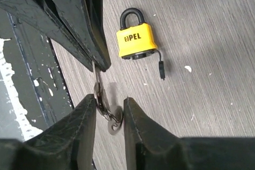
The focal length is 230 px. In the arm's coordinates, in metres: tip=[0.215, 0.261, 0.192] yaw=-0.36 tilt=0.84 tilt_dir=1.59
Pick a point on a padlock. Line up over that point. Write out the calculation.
Padlock: pixel (136, 41)
Going straight down, the gripper lands at: (159, 73)
Error right in the image: about -0.029 m
Error up in the image: about 0.040 m
Image right, in the arm's axes = (cos(yaw), sin(yaw)) = (cos(-0.36), sin(-0.36)) = (0.936, -0.352)
Image up, in the arm's axes = (-sin(yaw), cos(yaw)) = (0.352, 0.936)
Move = error right * image right + error up * image up = -0.029 * (0.936, -0.352) + 0.040 * (0.352, 0.936) = (-0.013, 0.048) m
Target = tip + move = (0.215, 0.261) + (-0.013, 0.048) = (0.202, 0.309) m
Distance to move = sqrt((-0.013)^2 + 0.048^2) = 0.050 m
Lined up before moving (within 0.02 m)? 0.050 >= 0.02, so no
